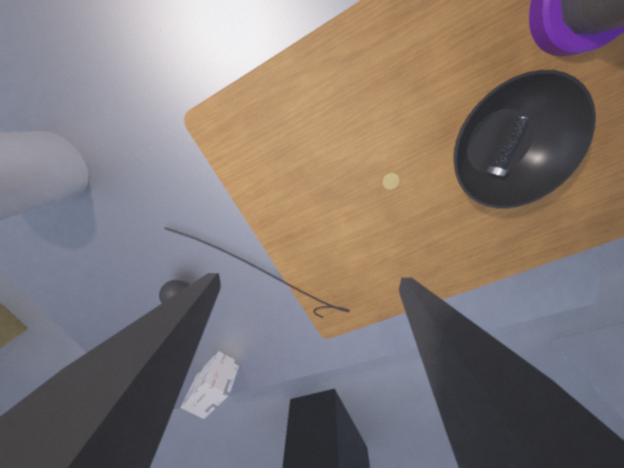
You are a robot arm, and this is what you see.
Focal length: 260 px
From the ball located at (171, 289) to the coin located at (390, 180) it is 32.3 centimeters.
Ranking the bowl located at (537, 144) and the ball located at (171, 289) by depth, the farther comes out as the ball.
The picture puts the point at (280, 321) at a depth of 41.4 centimeters.
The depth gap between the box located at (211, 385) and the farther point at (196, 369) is 7.2 centimeters.
